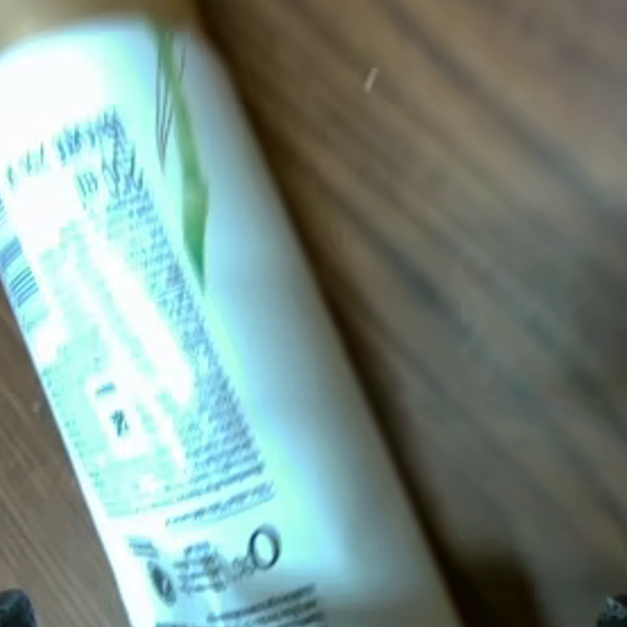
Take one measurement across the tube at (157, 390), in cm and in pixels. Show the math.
Physical size ~ 4.7 cm
Edges: (61, 431), (328, 318)
Size in the image = sqrt((328 - 61)**2 + (431 - 318)**2) = 290 px
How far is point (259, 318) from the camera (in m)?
0.113
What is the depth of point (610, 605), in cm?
9.1
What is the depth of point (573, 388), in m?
0.123
